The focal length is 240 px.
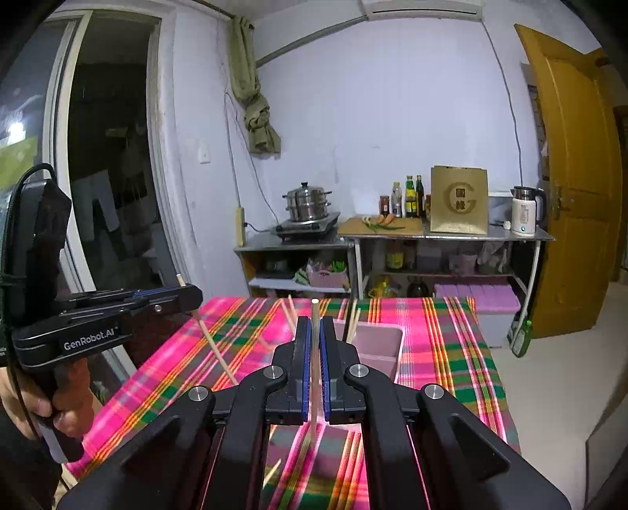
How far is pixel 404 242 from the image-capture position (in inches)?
56.04

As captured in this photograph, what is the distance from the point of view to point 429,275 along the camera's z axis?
4.478 ft

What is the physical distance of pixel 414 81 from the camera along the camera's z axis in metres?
1.100

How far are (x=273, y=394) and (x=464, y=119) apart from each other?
5.513 ft

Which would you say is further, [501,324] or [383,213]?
[383,213]

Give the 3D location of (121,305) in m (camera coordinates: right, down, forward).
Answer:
(-0.111, 0.025, 0.106)

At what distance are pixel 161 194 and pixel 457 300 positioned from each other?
1.427m

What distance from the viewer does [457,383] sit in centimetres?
32.8

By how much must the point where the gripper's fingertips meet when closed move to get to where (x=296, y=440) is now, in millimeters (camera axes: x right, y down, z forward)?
(-25, 231, 163)

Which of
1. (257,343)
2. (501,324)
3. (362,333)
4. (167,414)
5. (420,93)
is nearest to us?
(167,414)

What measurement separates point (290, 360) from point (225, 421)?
0.117ft

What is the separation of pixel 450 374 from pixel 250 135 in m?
1.749

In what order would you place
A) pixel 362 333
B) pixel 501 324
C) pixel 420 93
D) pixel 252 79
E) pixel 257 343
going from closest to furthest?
pixel 362 333 < pixel 257 343 < pixel 501 324 < pixel 420 93 < pixel 252 79

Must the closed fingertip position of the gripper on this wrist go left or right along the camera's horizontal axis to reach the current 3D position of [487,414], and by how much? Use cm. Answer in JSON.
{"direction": "right", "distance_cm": 27.1}

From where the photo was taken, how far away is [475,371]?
1.097 feet

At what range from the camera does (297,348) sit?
0.308ft

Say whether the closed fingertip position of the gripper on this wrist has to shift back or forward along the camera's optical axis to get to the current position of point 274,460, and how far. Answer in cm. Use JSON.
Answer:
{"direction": "forward", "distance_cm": 13.1}

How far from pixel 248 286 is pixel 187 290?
4.854 feet

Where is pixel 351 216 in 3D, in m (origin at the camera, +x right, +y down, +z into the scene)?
(0.262, -0.320, 1.613)

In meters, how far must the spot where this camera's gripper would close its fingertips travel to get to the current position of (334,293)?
1.372

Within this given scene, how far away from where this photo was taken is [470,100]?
3.300 feet

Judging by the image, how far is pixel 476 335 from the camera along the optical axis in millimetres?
424

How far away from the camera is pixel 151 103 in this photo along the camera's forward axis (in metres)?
0.920

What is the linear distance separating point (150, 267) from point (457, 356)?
9.695ft

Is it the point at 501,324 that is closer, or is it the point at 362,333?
the point at 362,333

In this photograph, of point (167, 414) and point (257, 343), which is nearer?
point (167, 414)

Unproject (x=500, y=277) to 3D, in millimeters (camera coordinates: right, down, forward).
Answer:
(1244, 97, 1245)
